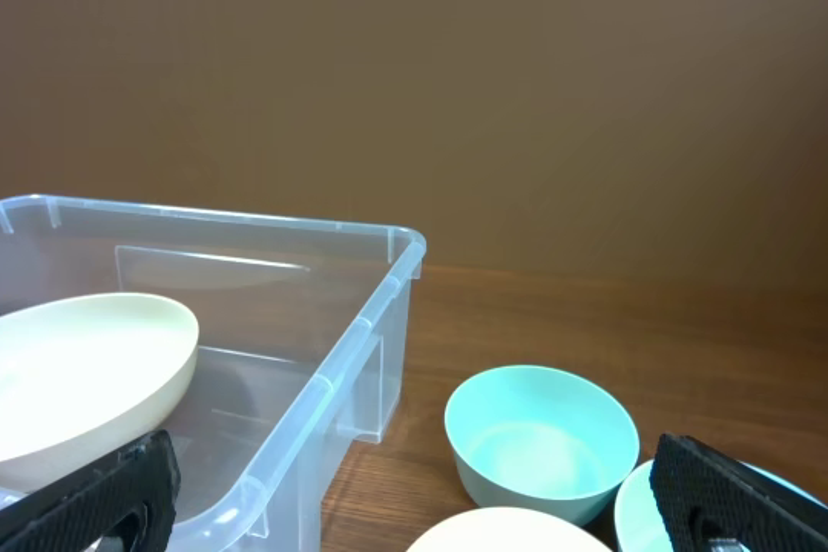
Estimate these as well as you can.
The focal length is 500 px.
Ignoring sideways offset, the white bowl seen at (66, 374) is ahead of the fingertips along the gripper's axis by 24.2 centimeters.
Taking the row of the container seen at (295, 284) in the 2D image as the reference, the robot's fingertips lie below it.
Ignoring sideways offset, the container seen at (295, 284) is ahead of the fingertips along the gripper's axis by 29.4 centimeters.
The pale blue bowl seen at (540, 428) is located 29.2 centimeters from the end effector's fingertips.
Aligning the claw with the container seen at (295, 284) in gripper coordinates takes 11.1 centimeters left and 10.5 centimeters down.
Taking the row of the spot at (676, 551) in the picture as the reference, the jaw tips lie above it.
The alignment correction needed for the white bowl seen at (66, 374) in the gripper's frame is 28.2 centimeters left and 15.9 centimeters down.
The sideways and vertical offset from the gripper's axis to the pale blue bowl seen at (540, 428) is 8.1 centimeters right and 18.2 centimeters down.
